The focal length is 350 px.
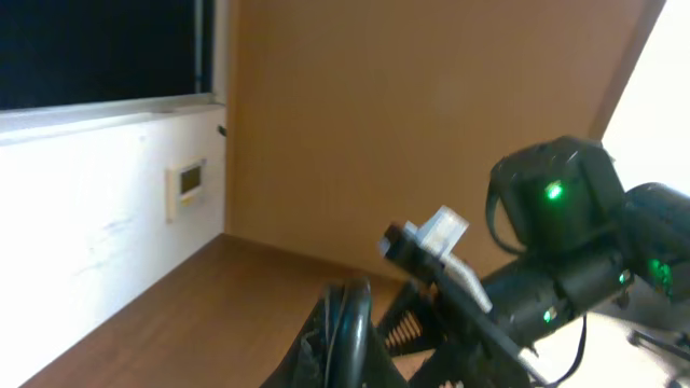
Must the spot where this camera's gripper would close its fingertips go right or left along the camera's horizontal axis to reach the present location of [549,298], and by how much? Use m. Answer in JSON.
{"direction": "right", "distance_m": 0.142}

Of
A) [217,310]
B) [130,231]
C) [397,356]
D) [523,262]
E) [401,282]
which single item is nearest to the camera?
[523,262]

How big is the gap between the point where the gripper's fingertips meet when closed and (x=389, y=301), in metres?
0.798

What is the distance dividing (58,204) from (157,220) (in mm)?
228

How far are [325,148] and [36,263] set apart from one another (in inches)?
23.46

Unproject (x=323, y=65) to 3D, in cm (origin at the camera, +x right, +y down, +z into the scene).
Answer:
(-5.1, -30.6, 82.6)

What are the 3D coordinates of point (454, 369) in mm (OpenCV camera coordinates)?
(65, 104, 207)

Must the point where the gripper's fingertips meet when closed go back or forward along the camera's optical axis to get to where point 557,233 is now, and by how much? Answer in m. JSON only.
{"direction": "forward", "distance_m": 0.137}

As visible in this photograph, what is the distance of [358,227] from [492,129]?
0.406 meters

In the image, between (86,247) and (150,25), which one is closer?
(86,247)

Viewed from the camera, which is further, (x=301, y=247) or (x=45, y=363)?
(x=301, y=247)

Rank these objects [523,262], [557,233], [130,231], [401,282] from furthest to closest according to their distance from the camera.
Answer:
[401,282], [130,231], [523,262], [557,233]

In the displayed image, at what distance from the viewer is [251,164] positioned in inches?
37.50

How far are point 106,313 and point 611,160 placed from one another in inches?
31.32

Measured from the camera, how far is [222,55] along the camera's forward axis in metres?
0.876

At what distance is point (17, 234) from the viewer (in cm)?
47.0

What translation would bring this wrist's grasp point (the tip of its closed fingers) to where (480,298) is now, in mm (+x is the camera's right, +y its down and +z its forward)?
(91, 36, 139)

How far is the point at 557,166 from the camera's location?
0.225 metres

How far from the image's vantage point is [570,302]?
241 millimetres

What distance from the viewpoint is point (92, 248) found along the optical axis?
59.3 centimetres

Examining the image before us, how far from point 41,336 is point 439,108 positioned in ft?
2.758

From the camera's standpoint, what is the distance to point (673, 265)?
0.713 feet

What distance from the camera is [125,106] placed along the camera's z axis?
65.5 cm

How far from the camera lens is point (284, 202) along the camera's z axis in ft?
3.164

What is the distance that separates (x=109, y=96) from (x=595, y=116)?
3.143 feet

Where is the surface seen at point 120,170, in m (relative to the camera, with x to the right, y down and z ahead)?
(-0.401, -0.043, 0.617)

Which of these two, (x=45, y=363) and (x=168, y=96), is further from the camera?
(x=168, y=96)
